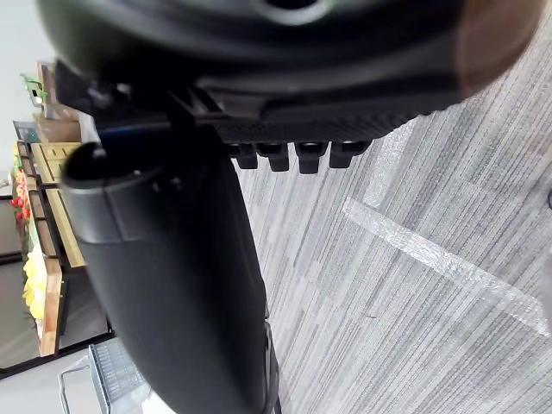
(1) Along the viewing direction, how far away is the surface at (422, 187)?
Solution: Somewhere near 25.3 in.
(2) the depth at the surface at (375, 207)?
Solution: It's roughly 29.2 in from the lens.
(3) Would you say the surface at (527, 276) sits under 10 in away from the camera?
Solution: no
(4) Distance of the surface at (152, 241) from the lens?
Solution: 1.9 in, roughly.
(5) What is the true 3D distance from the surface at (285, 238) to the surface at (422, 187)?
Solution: Estimated: 21.4 in.
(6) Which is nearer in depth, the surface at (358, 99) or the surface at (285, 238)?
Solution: Pretty sure it's the surface at (358, 99).
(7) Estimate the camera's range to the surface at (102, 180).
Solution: Maybe 1.8 in.
